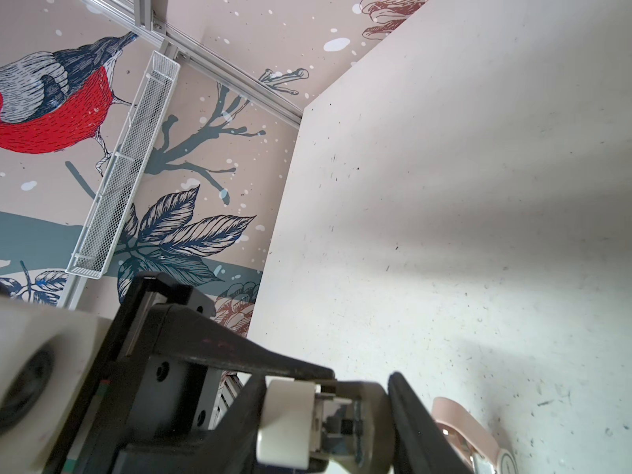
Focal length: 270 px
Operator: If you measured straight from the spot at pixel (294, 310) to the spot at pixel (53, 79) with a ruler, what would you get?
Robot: 66.7 cm.
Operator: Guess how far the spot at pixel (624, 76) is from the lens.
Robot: 19.2 cm.
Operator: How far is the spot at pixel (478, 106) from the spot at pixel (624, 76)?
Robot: 11.6 cm.
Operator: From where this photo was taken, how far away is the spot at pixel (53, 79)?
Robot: 57.0 cm.
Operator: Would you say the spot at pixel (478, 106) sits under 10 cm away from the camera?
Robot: No.
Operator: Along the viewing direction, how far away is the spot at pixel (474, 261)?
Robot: 25.3 cm.
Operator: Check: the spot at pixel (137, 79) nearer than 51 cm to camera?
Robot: No.
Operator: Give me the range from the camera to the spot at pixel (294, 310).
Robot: 51.8 cm.
